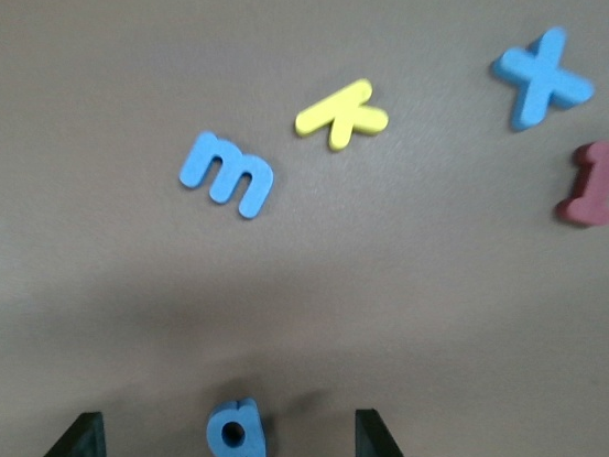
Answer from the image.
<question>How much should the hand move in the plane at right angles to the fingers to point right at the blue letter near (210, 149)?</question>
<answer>0.9 cm left, 10.4 cm up.</answer>
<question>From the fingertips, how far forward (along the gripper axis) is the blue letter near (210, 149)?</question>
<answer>Approximately 2.3 cm.</answer>
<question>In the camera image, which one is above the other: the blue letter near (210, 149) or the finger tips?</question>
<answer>The blue letter near (210, 149).</answer>
